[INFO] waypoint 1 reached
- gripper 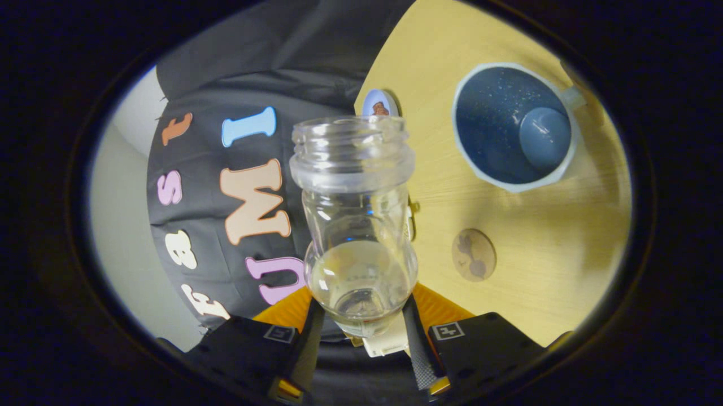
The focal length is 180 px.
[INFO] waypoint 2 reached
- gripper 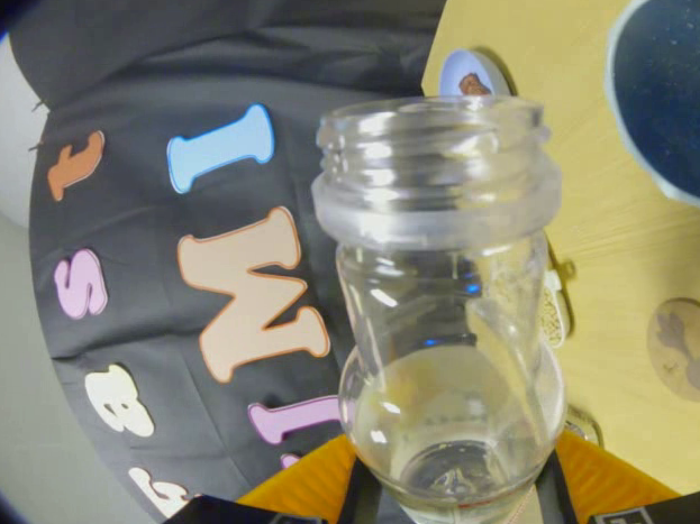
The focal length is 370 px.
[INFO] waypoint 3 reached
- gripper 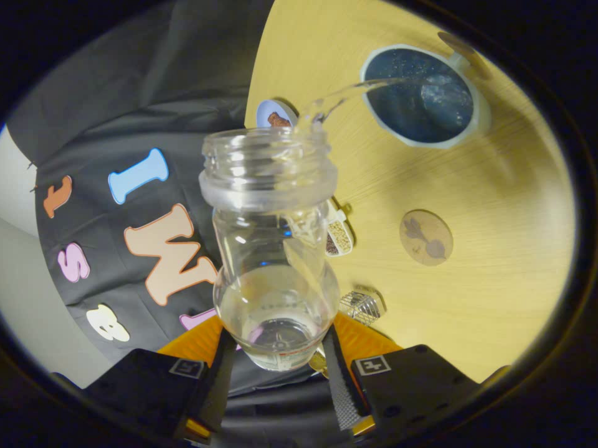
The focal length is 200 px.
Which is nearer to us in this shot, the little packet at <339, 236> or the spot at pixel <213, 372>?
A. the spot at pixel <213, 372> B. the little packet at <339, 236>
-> A
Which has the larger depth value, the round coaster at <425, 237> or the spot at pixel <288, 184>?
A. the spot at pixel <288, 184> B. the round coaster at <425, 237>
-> B
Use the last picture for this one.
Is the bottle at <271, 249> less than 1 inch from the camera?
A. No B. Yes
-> A
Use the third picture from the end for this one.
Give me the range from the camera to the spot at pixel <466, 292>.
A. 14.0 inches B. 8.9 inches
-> B
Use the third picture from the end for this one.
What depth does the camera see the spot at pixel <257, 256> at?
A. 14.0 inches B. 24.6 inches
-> B
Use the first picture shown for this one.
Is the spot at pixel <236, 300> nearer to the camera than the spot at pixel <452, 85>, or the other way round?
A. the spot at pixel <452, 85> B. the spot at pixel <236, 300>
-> A
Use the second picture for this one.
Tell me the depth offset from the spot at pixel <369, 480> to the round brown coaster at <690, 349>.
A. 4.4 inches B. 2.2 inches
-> B
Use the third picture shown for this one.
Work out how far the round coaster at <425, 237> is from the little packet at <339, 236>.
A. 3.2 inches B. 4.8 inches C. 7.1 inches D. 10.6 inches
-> C
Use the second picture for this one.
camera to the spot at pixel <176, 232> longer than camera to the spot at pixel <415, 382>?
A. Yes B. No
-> A
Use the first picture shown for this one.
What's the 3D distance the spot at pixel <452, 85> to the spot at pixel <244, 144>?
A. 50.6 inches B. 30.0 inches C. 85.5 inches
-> B
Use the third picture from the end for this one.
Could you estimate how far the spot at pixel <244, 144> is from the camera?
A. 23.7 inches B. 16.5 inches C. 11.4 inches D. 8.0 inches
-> A
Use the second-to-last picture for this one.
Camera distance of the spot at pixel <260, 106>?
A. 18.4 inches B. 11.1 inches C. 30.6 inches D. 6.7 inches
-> C
